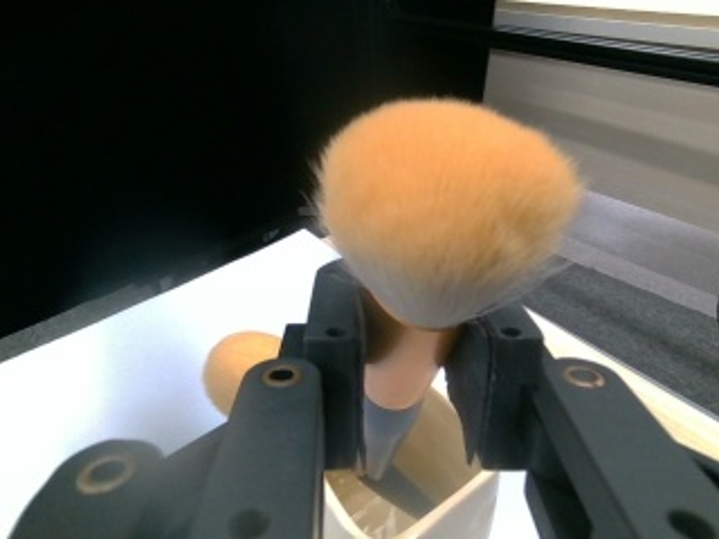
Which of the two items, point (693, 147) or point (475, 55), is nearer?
point (693, 147)

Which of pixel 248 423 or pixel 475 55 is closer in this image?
pixel 248 423

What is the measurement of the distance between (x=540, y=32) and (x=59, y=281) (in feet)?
3.365

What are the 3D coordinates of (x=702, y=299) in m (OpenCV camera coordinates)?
(0.965, 0.086, 1.366)

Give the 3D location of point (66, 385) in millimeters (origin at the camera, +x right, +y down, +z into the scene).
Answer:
(-255, 101, 421)

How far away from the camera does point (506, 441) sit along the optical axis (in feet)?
0.265

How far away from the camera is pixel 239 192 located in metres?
0.986

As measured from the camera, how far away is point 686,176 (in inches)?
47.47

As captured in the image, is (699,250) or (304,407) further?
(699,250)

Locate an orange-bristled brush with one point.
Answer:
(450, 203)

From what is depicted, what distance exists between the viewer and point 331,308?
0.085m

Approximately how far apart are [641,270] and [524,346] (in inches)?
64.97

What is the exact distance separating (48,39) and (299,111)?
0.451 meters

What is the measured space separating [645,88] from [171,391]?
128.4 cm

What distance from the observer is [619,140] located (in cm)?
129.1

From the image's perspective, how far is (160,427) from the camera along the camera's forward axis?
37.9cm

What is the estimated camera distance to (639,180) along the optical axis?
129.8 cm

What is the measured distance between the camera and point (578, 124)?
1.355 metres
